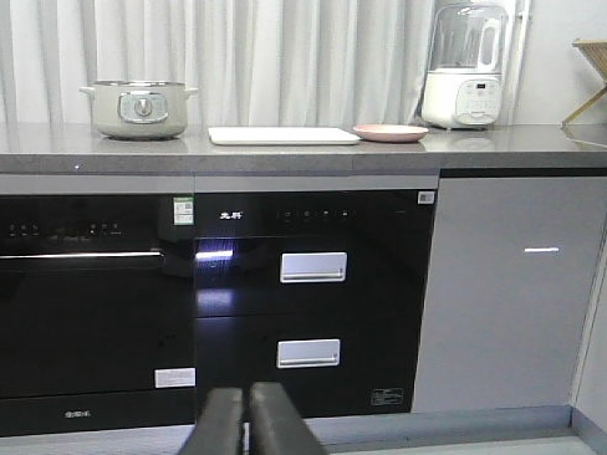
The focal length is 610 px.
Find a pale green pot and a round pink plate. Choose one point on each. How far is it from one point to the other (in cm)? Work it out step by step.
Pale green pot: pixel (139, 107), depth ≈ 149.9 cm
Round pink plate: pixel (391, 133), depth ≈ 156.8 cm
Difference across the image ≈ 62.9 cm
Depth difference = 156.8 - 149.9 = 6.9 cm
Straight-line distance = √(difference across the image² + depth difference²) = √(62.9² + 6.9²) = 63.3 cm
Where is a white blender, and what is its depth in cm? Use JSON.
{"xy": [463, 68], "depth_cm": 187.5}
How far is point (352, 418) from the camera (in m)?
1.687
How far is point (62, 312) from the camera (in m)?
1.460
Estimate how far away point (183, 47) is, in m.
1.889
